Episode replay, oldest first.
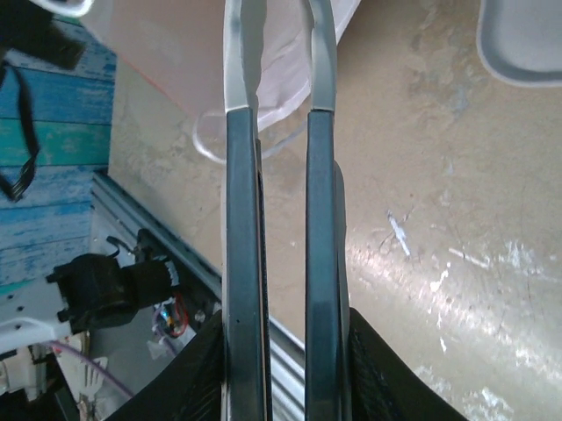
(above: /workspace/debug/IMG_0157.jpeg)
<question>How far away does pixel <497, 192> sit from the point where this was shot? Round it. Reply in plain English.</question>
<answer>It's 9 inches away.</answer>
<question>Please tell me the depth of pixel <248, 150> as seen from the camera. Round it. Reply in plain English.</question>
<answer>The camera is 3 inches from pixel <248, 150>.</answer>
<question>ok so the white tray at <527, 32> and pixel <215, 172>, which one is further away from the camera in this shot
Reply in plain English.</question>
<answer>Pixel <215, 172>, by depth.</answer>
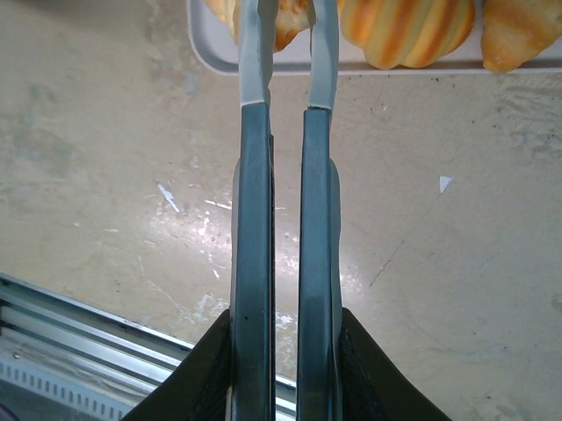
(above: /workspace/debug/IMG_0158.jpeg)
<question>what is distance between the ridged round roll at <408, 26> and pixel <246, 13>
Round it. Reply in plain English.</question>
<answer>roughly 6 inches</answer>
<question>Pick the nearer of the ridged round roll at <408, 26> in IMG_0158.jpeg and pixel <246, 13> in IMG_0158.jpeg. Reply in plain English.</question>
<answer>Looks like pixel <246, 13> in IMG_0158.jpeg.</answer>
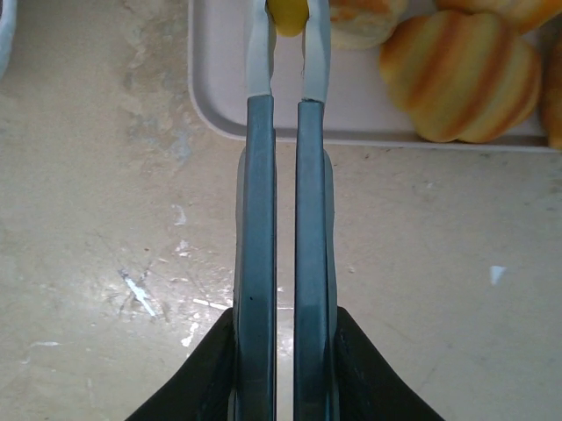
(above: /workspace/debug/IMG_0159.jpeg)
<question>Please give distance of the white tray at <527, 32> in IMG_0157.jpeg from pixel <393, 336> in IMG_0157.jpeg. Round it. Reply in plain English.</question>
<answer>Estimated: 9 inches.</answer>
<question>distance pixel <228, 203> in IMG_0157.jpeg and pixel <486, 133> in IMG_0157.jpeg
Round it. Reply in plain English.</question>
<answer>I get 8 inches.</answer>
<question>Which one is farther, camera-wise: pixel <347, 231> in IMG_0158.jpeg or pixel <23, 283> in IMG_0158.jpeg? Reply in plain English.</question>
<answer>I'd go with pixel <23, 283> in IMG_0158.jpeg.</answer>
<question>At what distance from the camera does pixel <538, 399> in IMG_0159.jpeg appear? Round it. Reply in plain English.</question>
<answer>I'd say 9 inches.</answer>
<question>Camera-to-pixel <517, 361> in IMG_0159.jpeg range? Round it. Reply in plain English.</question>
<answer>The camera is 9 inches from pixel <517, 361> in IMG_0159.jpeg.</answer>
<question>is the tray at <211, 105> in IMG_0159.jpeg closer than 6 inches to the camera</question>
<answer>no</answer>
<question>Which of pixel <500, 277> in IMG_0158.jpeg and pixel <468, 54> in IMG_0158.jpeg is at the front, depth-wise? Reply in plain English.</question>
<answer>The closer one is pixel <468, 54> in IMG_0158.jpeg.</answer>
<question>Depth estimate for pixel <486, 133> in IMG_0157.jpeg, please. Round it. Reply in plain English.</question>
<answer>Maybe 9 inches.</answer>
